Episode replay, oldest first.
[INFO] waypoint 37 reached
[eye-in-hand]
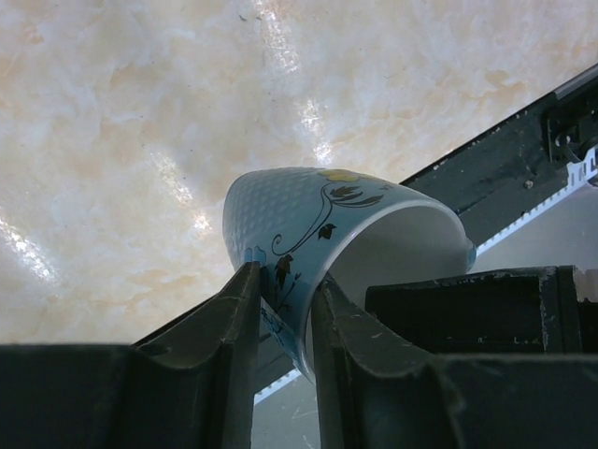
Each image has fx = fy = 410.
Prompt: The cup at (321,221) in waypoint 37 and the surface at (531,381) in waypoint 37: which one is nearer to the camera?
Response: the surface at (531,381) in waypoint 37

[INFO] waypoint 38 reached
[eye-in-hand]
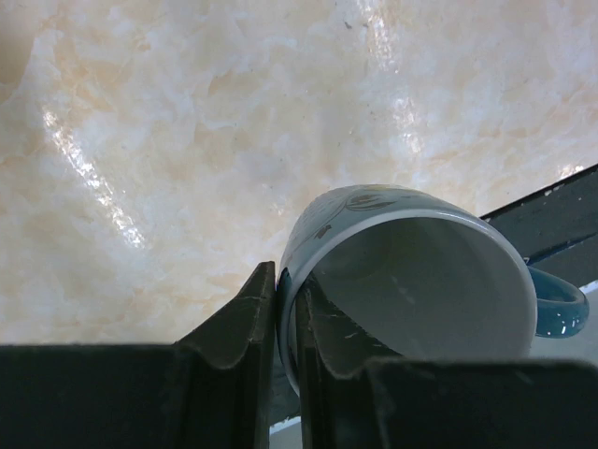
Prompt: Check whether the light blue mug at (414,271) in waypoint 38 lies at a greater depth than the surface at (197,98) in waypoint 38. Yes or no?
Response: no

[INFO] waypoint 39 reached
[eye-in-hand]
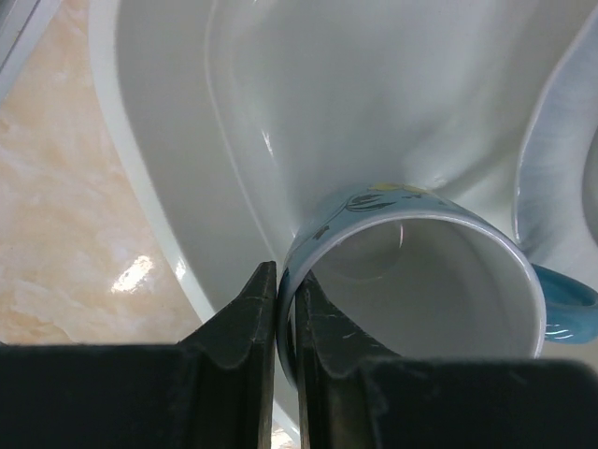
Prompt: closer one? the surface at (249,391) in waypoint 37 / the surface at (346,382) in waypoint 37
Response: the surface at (346,382) in waypoint 37

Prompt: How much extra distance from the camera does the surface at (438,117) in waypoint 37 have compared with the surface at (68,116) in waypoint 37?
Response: approx. 115 millimetres

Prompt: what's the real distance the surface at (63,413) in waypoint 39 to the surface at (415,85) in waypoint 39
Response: approx. 193 millimetres

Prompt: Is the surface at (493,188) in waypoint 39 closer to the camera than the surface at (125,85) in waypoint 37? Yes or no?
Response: yes

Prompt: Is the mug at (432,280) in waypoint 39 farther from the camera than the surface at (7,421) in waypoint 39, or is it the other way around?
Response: the mug at (432,280) in waypoint 39

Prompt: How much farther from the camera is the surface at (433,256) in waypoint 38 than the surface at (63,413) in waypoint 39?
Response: 140 millimetres

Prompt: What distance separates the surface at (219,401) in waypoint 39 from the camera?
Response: approx. 47 millimetres

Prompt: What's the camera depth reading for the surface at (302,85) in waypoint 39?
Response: approx. 190 millimetres

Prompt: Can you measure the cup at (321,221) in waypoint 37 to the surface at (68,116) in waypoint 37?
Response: approx. 198 millimetres

